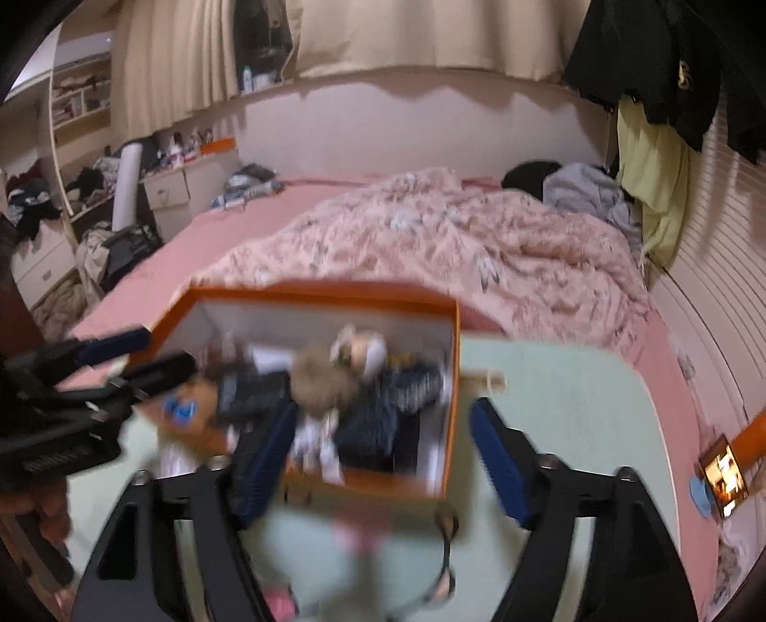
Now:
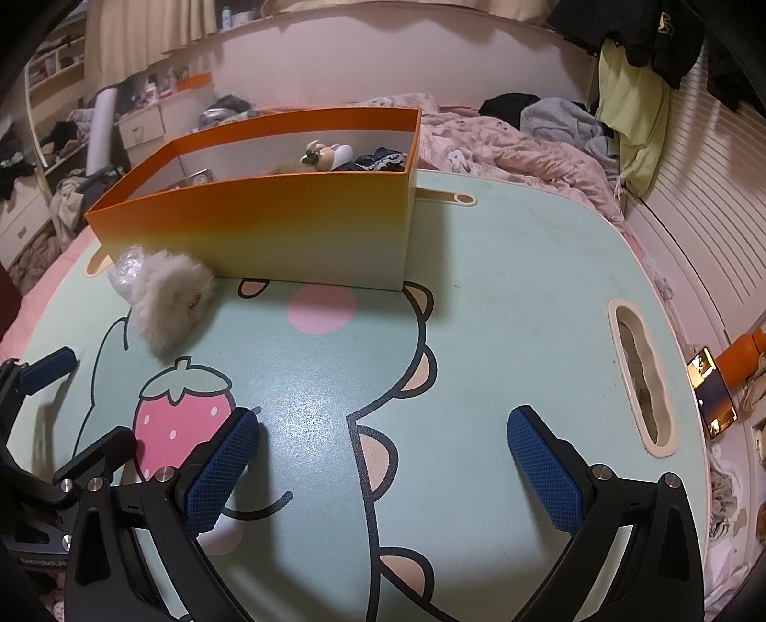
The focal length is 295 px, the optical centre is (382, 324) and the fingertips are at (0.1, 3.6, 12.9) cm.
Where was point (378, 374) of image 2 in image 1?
[407, 592]
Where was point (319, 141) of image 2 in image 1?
[349, 330]
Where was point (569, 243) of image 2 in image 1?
[593, 425]
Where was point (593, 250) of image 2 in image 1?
[615, 426]
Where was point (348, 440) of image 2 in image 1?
out of view
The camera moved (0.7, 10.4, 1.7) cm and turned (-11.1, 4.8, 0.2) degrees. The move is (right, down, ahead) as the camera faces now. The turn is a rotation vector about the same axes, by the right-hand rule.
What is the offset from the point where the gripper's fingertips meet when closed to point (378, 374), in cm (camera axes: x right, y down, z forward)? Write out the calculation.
Match in image 1: (407, 592)
Lens distortion: too large to triangulate
Depth: about 12.8 cm
Right of the camera = (x - centre x) * depth / focal length = (378 - 382) * 12.8 / 295 = -0.2 cm
Down from the camera = (y - centre y) * depth / focal length = (374 - 324) * 12.8 / 295 = 2.2 cm
From the fingertips = (right, down, depth) - fingertips = (-0.2, 2.2, 12.8) - (0.1, 3.6, 12.9) = (-0.3, -1.4, -0.1) cm
Would closing now pinch that exact spot? maybe
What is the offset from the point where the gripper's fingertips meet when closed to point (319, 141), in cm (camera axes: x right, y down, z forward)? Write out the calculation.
Match in image 1: (349, 330)
Lens distortion: too large to triangulate
Depth: about 19.9 cm
Right of the camera: about -5.1 cm
Down from the camera: about -14.7 cm
From the fingertips = (right, down, depth) - fingertips = (-5.1, -14.7, 19.9) - (0.1, 3.6, 12.9) = (-5.2, -18.3, 7.0) cm
Would closing now pinch that exact spot? no
